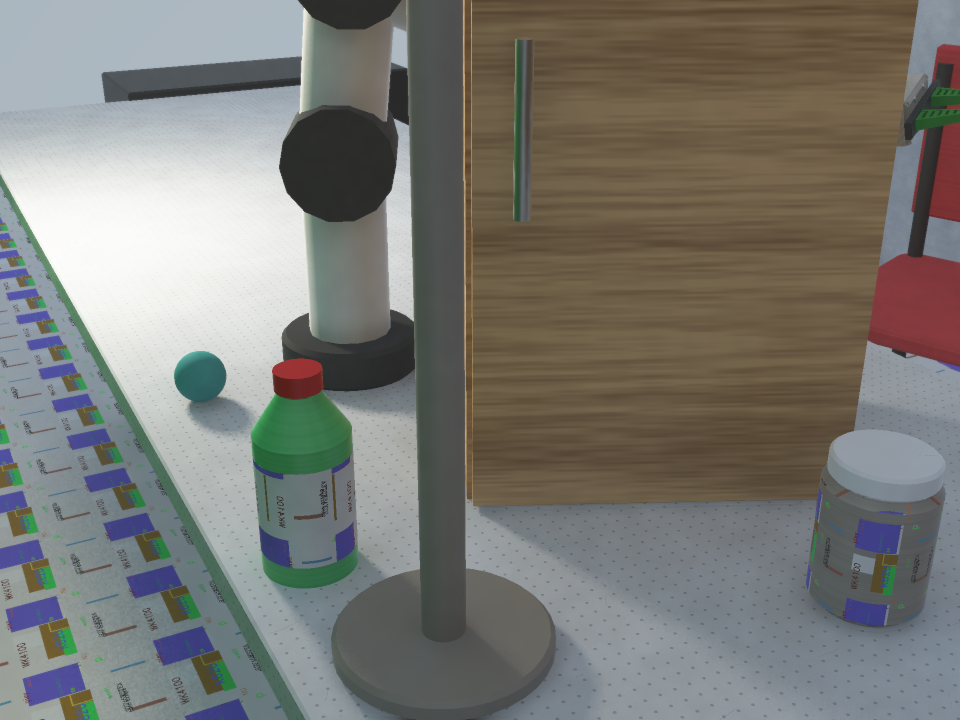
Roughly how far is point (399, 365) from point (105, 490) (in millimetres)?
1479

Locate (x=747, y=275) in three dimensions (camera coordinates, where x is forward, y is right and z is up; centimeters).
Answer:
(74.2, 17.4, 5.5)

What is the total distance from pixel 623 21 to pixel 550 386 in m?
0.24

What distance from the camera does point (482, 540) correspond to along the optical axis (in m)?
0.77

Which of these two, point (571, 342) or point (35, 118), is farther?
point (35, 118)

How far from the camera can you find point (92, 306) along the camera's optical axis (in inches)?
45.81

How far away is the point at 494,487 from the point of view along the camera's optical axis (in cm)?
79.9

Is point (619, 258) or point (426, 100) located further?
point (619, 258)

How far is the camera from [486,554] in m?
0.76

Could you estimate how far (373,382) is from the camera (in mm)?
980

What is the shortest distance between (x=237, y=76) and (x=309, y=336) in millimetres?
1411

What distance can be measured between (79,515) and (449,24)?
1.90m

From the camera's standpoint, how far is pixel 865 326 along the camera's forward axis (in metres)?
0.76

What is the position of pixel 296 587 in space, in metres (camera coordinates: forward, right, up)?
(0.720, -0.115, -0.143)

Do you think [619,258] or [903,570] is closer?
[903,570]

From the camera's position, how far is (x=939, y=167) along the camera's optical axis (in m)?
2.10

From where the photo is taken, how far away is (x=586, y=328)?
2.470 ft
